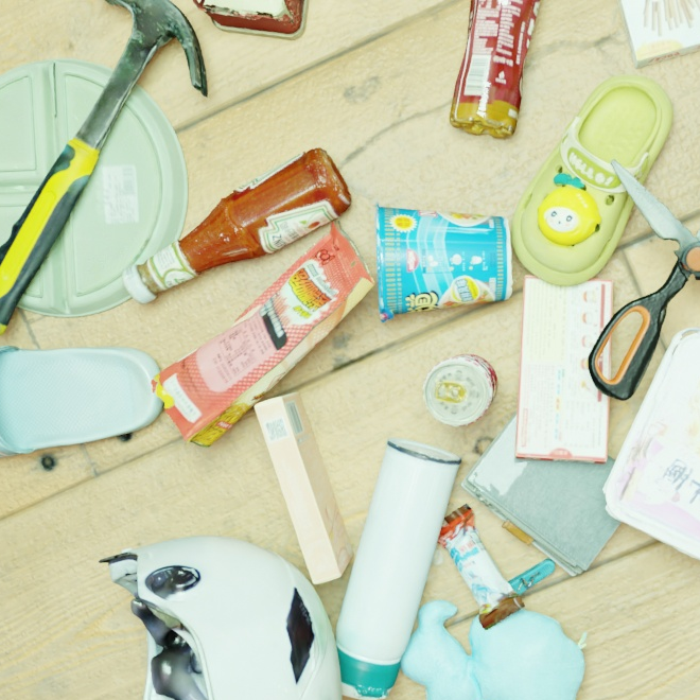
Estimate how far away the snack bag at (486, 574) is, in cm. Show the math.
Edge pixels: (447, 514), (505, 618)
Real span ≈ 10.3 cm
Apparent span = √((505 - 447)² + (618 - 514)²) = 119 px
Focal length ≈ 970 px
Depth = focal length · real span / apparent span = 970 · 10.3 / 119 = 84.0 cm
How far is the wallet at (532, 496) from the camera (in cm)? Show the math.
Edge pixels: (494, 440), (611, 536)
Real span ≈ 13.1 cm
Apparent span = √((611 - 494)² + (536 - 440)²) = 151 px
Depth = focal length · real span / apparent span = 970 · 13.1 / 151 = 84.2 cm
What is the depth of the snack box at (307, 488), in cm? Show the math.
Edge pixels: (276, 397), (336, 579)
Real span ≈ 16.4 cm
Apparent span = √((336 - 276)² + (579 - 397)²) = 192 px
Depth = focal length · real span / apparent span = 970 · 16.4 / 192 = 82.9 cm
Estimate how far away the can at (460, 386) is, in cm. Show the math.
Edge pixels: (423, 390), (495, 390)
Real span ≈ 5.9 cm
Apparent span = 495 - 423 = 72 px
Depth = focal length · real span / apparent span = 970 · 5.9 / 72 = 79.5 cm
